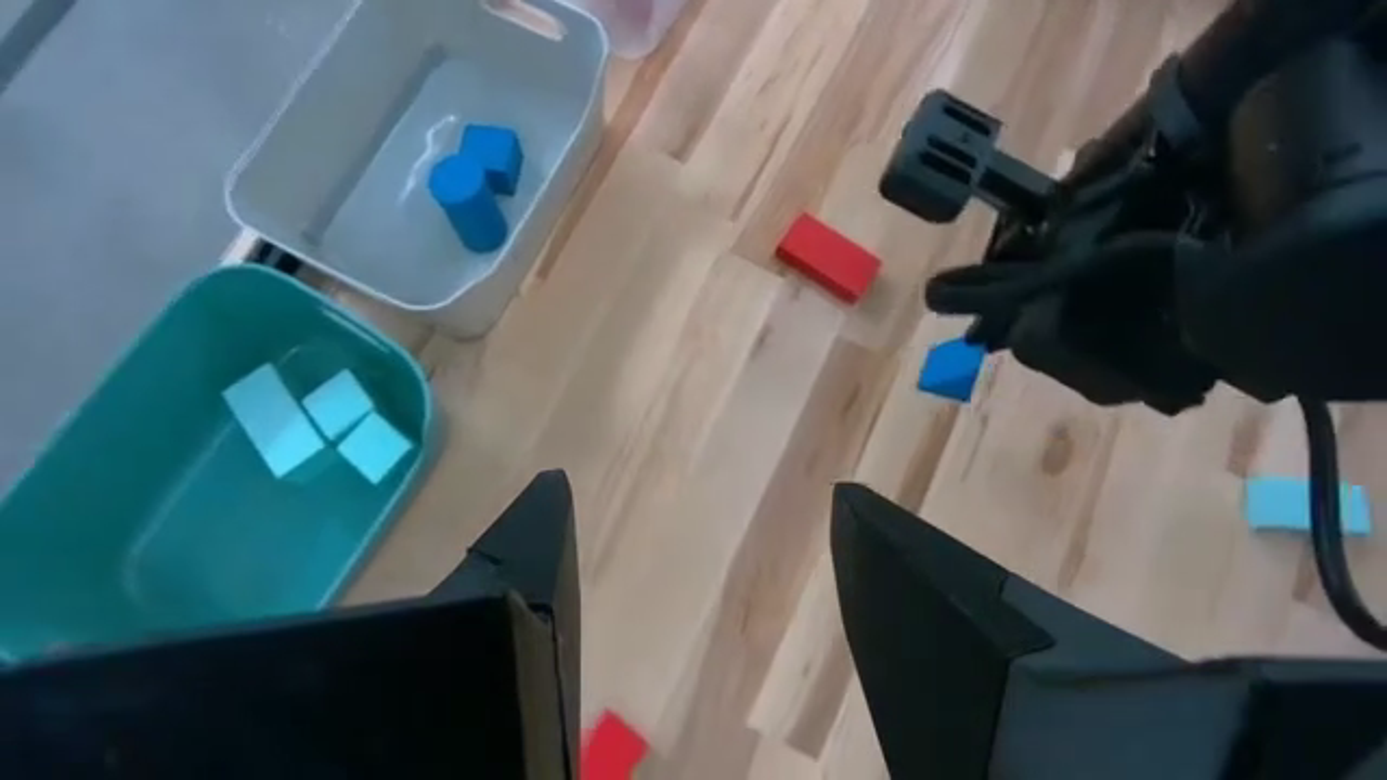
Input: Scanning the photo from the right edge inward, does the red bar block @ (815, 250) show up later than the light teal block @ (1273, 495)?
Output: yes
Input: Taking x to grow rightward, would the offset dx = x_object - x_centre for the light teal block @ (1273, 495) be positive or negative?
Output: positive
Input: Suppose a fan blew on the white bin @ (430, 66) from the side that faces the centre of the picture. Which way would it get pushed, right or left?
Output: left
